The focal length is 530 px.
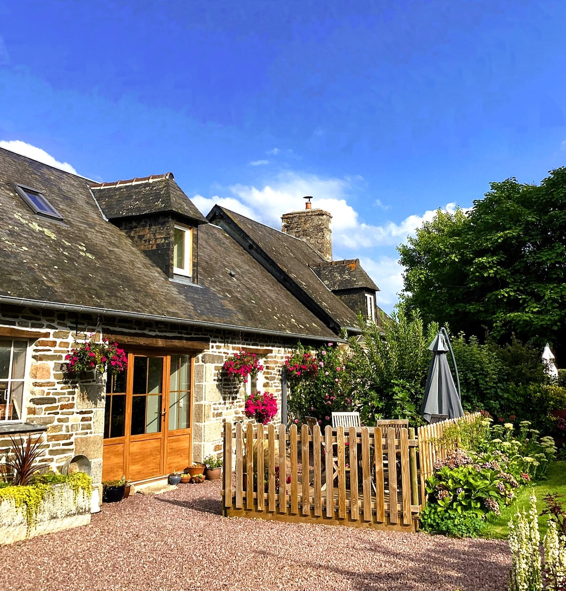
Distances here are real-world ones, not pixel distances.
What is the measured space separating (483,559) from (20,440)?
217 inches

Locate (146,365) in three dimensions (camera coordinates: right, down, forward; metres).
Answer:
(-2.33, 1.19, 9.01)

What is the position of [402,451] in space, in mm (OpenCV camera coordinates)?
(1351, 1773, 5957)

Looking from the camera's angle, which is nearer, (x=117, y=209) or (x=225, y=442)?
(x=225, y=442)

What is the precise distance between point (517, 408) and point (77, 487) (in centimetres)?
963

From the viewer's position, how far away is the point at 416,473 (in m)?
5.90

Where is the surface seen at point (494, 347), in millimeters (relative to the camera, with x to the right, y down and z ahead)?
(5538, 1352, 13750)

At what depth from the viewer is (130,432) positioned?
8.63 meters

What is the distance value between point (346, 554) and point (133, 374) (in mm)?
4968

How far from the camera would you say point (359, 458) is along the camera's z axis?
798 centimetres

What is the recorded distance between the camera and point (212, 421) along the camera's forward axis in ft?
32.9

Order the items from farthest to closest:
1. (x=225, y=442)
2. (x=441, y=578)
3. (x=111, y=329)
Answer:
(x=111, y=329) → (x=225, y=442) → (x=441, y=578)

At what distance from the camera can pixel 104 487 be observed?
7.78 m

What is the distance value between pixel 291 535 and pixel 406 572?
5.00 ft

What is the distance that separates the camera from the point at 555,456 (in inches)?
404

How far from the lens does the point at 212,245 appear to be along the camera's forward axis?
581 inches

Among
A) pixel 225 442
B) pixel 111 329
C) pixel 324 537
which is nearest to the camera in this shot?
pixel 324 537

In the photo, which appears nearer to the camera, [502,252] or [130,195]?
[130,195]

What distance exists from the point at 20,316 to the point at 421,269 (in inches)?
899

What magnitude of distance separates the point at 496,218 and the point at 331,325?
8.58m

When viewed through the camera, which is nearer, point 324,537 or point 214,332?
point 324,537

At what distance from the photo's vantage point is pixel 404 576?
4.54 m

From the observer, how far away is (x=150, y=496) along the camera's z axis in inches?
319
